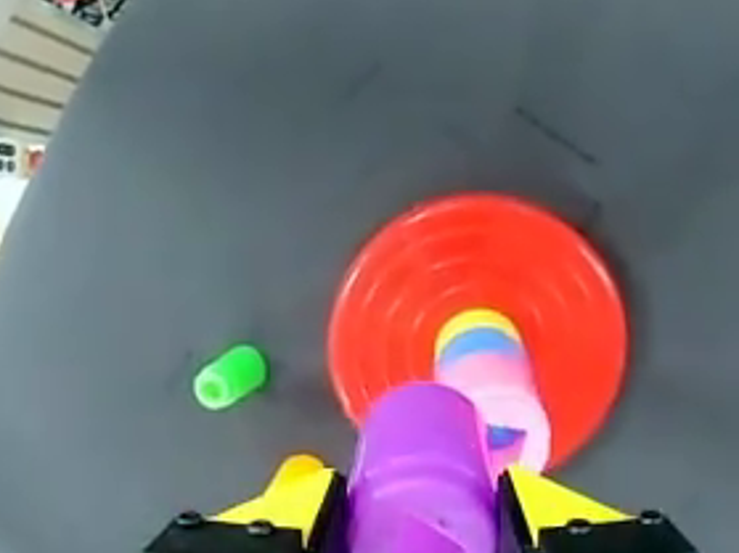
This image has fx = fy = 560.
Query: I'd like the distance from the camera to point column 642, row 318. In centimeters, please. Just the number.
Result: 30.4
Query: I'd like the distance from the camera to point column 263, row 59. In centimeters, please. Just the number.
Result: 33.3
Query: I'd like the distance from the camera to point column 14, row 326. In centimeters, please. Just the number.
Result: 39.4
Query: I'd like the distance from the camera to point column 660, row 427. In centimeters, please. Just the number.
Result: 30.7
Query: I'd like the distance from the camera to point column 210, row 440. In centimeters, please. Just the number.
Result: 36.3
Query: I'd like the distance from the camera to point column 660, row 422. In centimeters, please. Just the number.
Result: 30.7
Query: Report the depth value at point column 674, row 93. In centimeters, please. Just the number.
Result: 28.8
Query: Tell me the distance between point column 674, row 93 and point column 642, row 318. In centimeters, please. Just the number.
Result: 13.9
